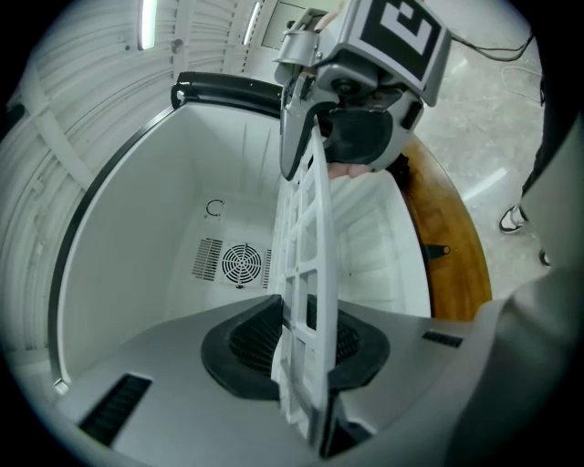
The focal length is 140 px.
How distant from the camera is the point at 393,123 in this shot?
6.5 centimetres

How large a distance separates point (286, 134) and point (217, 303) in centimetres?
30.8

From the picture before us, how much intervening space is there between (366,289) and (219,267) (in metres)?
0.32

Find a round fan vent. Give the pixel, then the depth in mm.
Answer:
[242,265], 285 mm

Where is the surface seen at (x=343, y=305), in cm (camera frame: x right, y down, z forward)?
(3.5, 5.0, 8.4)

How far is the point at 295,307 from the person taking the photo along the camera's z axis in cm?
9.5

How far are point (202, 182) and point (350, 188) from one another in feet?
1.19

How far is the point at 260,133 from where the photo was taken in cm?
20.3

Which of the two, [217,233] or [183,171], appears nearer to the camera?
[183,171]

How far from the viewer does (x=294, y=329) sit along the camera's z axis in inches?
3.49

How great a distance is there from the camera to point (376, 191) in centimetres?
28.0

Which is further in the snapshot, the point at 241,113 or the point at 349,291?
the point at 349,291

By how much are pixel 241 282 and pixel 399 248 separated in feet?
1.05

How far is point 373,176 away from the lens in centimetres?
26.8

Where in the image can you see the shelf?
(306, 265)

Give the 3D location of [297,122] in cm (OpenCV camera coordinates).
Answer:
(0.5, -10.0, 10.7)

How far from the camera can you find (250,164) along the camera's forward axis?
26.1 cm

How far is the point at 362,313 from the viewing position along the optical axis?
0.07 m
